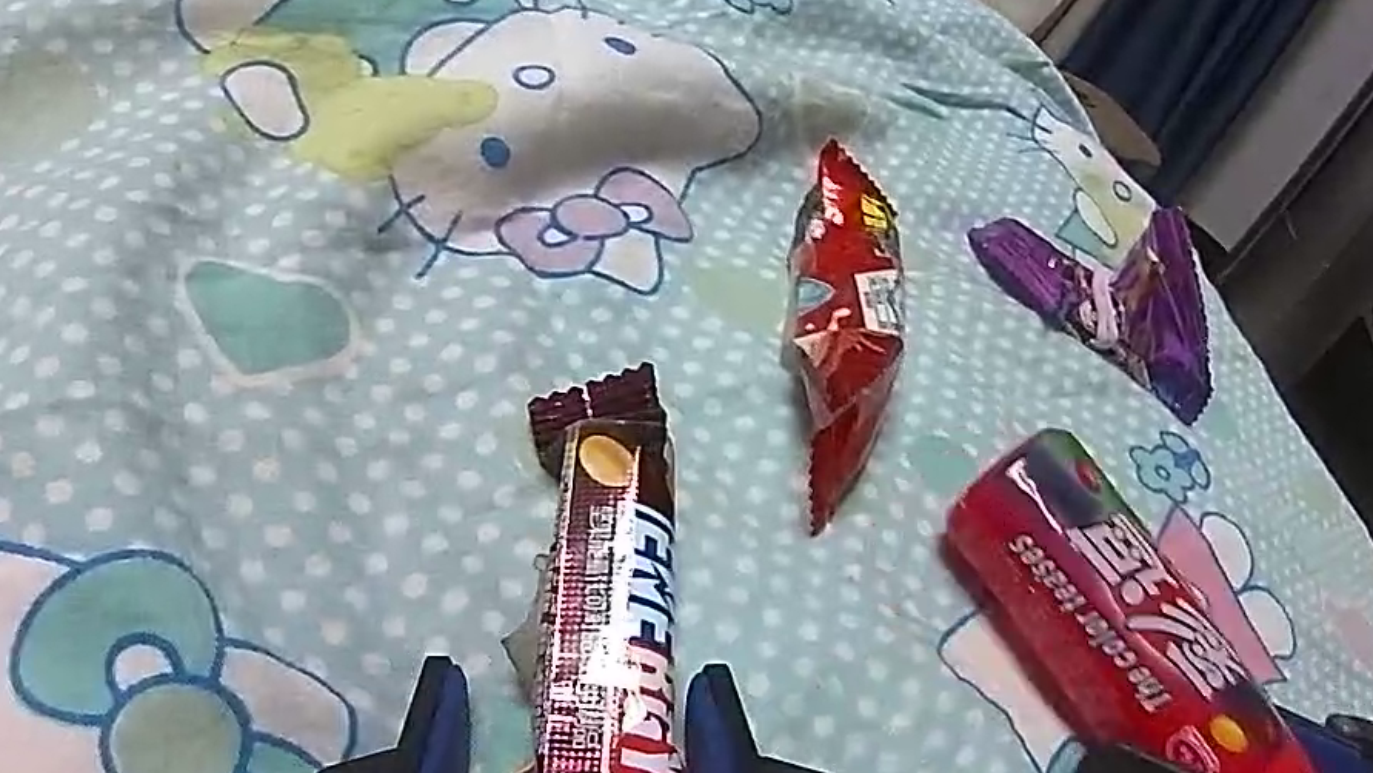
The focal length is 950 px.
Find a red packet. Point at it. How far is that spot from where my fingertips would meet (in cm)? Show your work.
Where the fingertips would meet: pixel (576, 706), depth ≈ 13.1 cm
Red packet: pixel (845, 257), depth ≈ 19.7 cm
Forward = object depth - fingertip depth = 19.7 - 13.1 = 6.6 cm
Right of the fingertips ≈ 5.8 cm
Down from the fingertips ≈ -7.9 cm
Straight-line distance = √(forward² + right² + down²) = √(6.6² + 5.8² + (-7.9)²) = 11.8 cm
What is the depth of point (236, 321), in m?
0.139
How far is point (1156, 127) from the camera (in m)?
1.665
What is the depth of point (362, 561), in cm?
12.5
